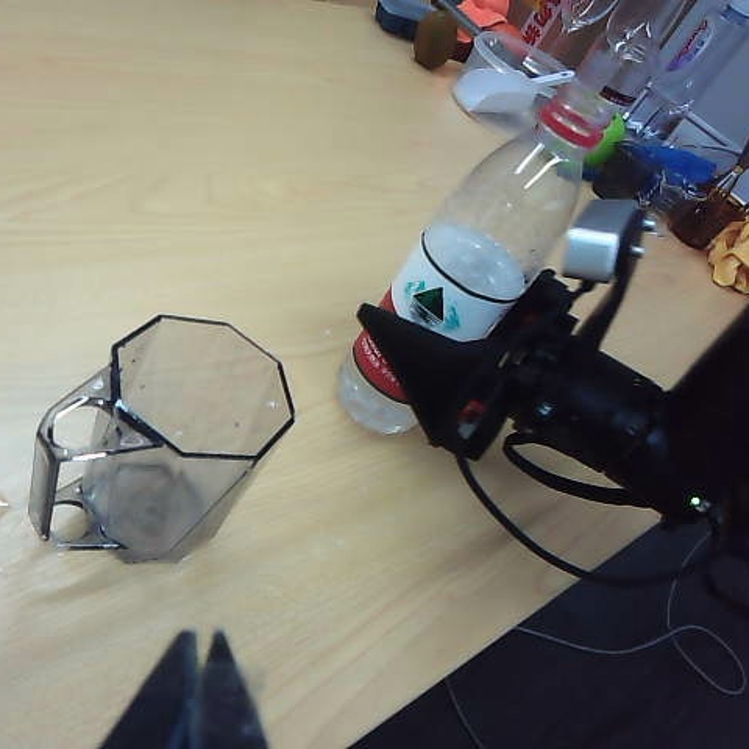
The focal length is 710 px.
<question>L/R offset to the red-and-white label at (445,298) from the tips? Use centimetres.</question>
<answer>right 10.1 centimetres</answer>
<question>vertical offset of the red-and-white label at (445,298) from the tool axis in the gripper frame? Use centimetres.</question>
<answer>down 6.9 centimetres</answer>
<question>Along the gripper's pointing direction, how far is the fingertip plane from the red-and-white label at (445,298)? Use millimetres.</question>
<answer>291 millimetres</answer>
